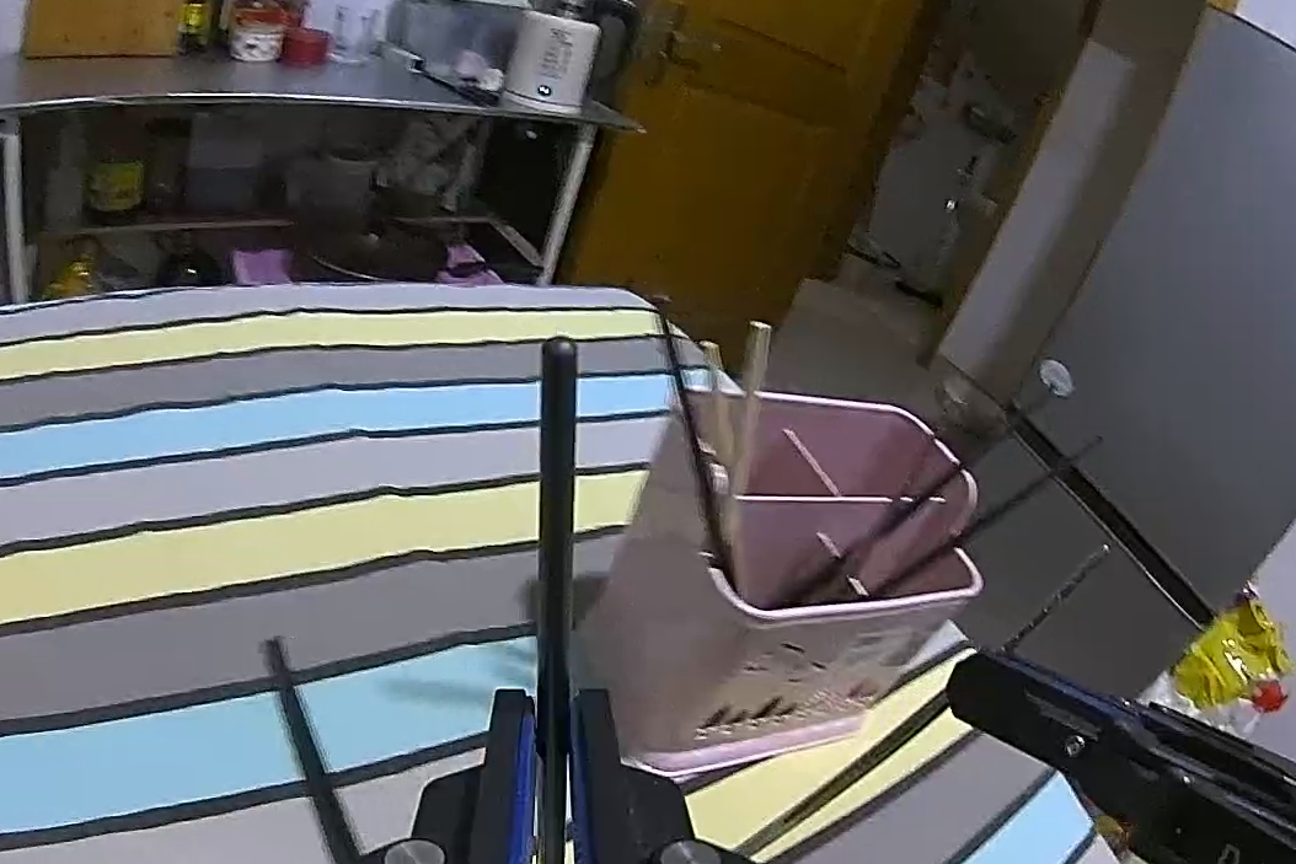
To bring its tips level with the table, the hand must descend 7 in.
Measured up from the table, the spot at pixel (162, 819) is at 0 in.
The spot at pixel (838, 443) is 5 in above the table.
